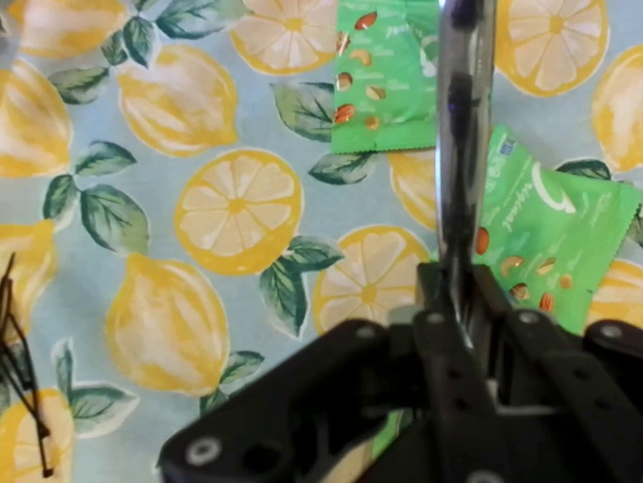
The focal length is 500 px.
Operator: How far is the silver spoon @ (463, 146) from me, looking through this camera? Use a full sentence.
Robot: In this image, the depth of the silver spoon @ (463, 146) is roughly 151 mm.
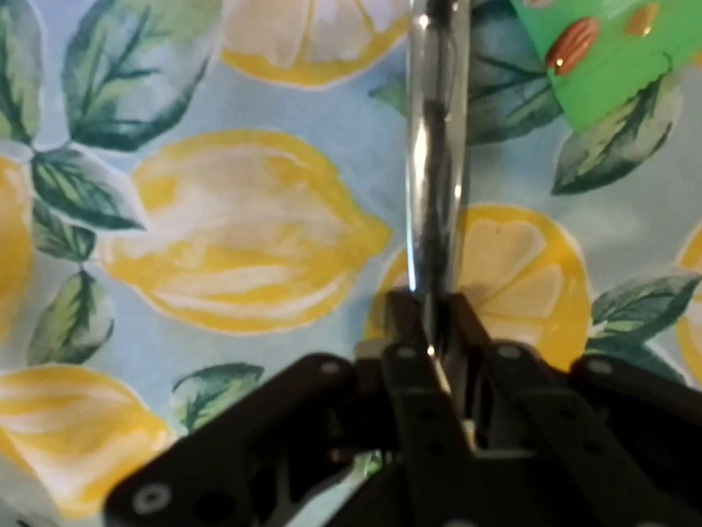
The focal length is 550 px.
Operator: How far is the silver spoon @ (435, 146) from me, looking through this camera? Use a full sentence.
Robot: In this image, the depth of the silver spoon @ (435, 146) is roughly 151 mm.
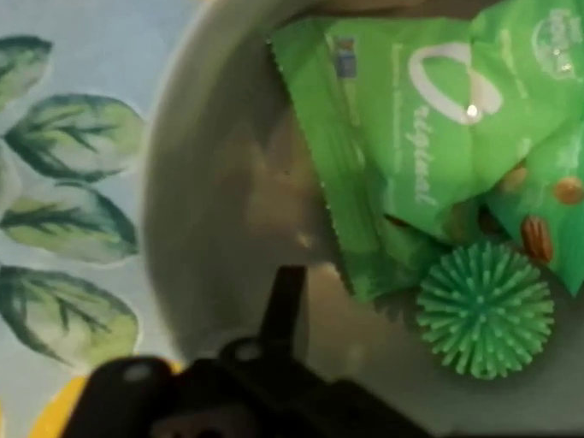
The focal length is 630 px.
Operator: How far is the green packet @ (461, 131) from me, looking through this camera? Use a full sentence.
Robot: In this image, the depth of the green packet @ (461, 131) is roughly 156 mm.
